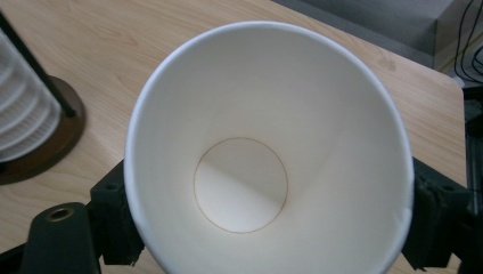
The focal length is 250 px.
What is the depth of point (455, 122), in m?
0.290
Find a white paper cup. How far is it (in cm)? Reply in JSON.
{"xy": [269, 166], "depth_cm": 12.9}
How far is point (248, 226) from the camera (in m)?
0.117
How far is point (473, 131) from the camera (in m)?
1.057
